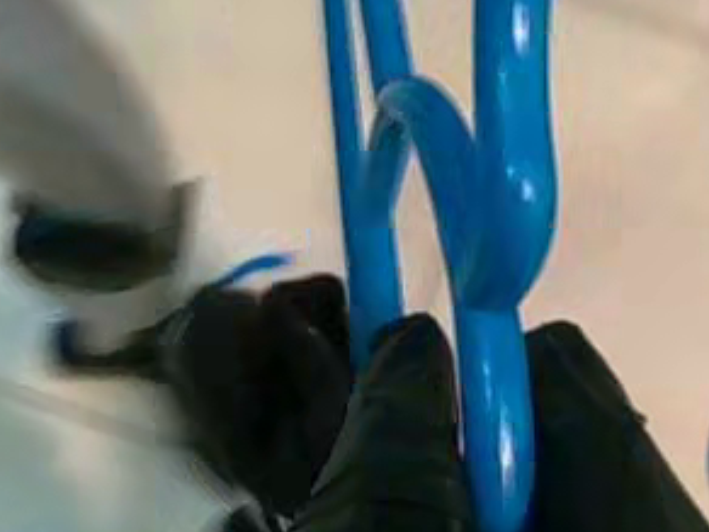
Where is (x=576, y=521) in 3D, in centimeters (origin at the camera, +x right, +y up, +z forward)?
(1.6, -1.9, 7.2)

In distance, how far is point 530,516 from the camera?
0.075 metres

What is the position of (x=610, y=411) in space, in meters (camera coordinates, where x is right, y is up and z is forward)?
(0.021, -0.012, 0.080)

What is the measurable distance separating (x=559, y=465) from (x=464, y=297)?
15 mm

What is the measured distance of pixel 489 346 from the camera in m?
0.079

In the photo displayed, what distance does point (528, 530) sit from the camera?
74mm

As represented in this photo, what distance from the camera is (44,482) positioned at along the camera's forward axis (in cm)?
76.4

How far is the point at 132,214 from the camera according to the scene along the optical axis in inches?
17.66

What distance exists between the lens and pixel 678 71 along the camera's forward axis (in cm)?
90.4

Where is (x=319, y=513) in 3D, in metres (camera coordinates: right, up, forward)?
(-0.003, -0.018, 0.072)

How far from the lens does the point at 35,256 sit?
19.14 inches

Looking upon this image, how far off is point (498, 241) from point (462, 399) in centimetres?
1.3

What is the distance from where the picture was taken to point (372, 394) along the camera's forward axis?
0.083m

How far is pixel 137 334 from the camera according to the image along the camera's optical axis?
601 mm

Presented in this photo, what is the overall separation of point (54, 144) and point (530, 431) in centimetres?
32.5
